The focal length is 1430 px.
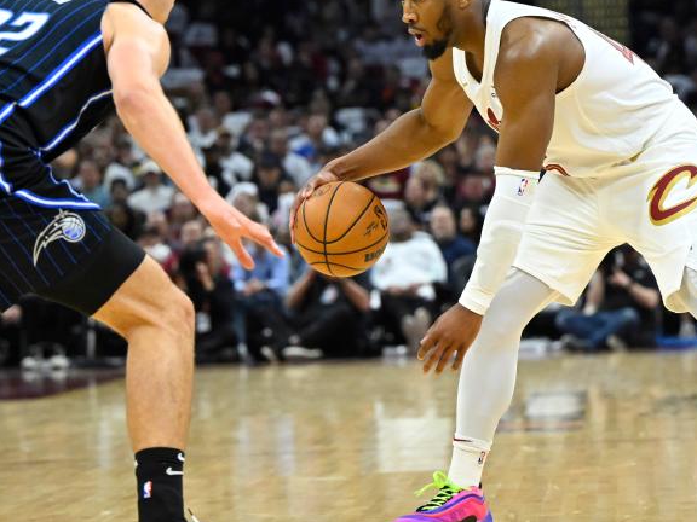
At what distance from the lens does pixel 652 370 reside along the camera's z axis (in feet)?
32.8

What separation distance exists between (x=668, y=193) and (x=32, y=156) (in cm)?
190

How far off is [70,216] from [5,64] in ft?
1.46

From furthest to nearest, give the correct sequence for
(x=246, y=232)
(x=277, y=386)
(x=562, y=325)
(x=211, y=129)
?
(x=211, y=129) → (x=562, y=325) → (x=277, y=386) → (x=246, y=232)

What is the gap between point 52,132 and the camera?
3738 mm

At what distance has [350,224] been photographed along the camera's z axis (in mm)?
4385

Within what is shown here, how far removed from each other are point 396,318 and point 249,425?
536 cm

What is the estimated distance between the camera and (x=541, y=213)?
4.51m

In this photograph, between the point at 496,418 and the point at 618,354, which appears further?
the point at 618,354

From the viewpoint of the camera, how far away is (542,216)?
14.8 ft

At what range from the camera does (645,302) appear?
41.5 feet

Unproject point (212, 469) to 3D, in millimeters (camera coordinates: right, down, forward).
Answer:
(-562, 862, 5941)

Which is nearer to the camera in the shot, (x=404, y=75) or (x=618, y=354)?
(x=618, y=354)

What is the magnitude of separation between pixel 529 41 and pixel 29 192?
150 centimetres

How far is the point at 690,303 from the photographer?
4.31 metres

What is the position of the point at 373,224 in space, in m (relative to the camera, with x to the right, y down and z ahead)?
(0.08, -0.11, 4.41)

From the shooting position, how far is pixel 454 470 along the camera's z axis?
442 cm

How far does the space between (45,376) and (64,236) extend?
855 centimetres

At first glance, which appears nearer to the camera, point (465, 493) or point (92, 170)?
point (465, 493)

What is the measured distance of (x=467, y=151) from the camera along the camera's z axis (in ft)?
48.5

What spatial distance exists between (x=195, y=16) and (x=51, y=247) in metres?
17.0

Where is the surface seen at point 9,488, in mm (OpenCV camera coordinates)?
(-1319, 886, 5603)

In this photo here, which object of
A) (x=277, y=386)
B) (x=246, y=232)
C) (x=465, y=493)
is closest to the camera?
(x=246, y=232)
